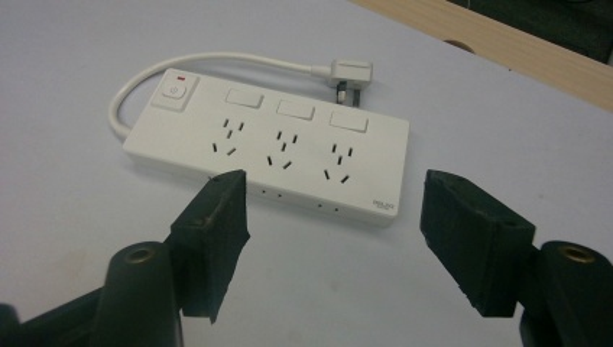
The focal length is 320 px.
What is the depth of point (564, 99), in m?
0.297
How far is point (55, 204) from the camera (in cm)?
24.3
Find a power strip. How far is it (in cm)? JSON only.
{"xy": [318, 151], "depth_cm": 24.1}
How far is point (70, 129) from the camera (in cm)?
27.3
